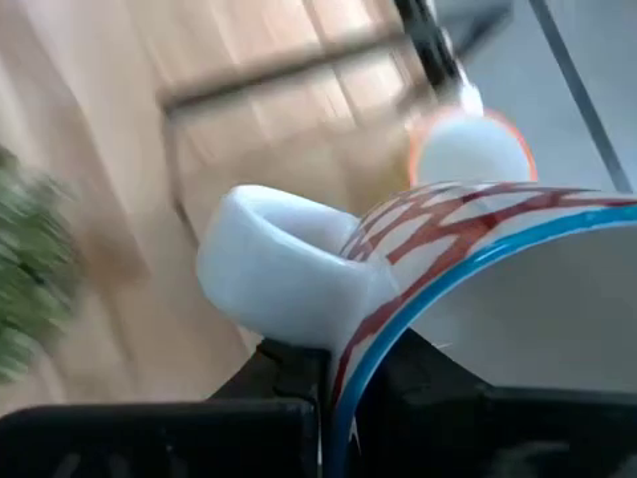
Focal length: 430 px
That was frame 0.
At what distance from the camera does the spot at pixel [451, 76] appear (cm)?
43.5 centimetres.

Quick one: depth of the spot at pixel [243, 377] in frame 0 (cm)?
6.4 centimetres.

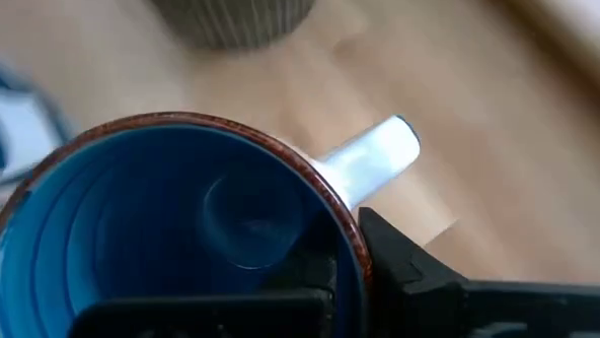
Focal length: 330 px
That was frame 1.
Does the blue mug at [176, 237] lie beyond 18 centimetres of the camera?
Nope.

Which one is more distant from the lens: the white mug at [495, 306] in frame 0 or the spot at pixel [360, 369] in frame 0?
The white mug at [495, 306] in frame 0.

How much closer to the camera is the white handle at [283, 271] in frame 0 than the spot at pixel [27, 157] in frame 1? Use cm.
9.0 centimetres.

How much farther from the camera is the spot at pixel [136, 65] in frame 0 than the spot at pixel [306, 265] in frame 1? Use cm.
28.0 centimetres.

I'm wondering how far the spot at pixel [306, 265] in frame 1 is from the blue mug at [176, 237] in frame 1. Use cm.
7.9 centimetres.

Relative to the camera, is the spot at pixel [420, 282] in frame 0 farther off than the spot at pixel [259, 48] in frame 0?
Nope.

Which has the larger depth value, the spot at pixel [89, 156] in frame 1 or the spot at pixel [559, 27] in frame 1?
The spot at pixel [559, 27] in frame 1.

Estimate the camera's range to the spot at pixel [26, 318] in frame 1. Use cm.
8.9 centimetres.

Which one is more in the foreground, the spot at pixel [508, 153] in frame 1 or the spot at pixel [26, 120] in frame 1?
The spot at pixel [26, 120] in frame 1.

